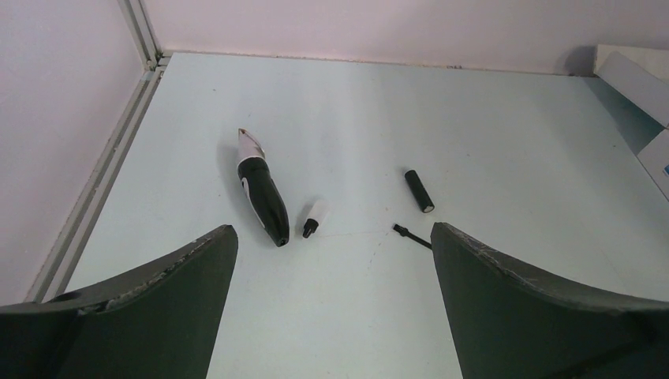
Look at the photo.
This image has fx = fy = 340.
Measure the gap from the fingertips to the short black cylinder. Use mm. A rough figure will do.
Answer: Something like 344 millimeters.
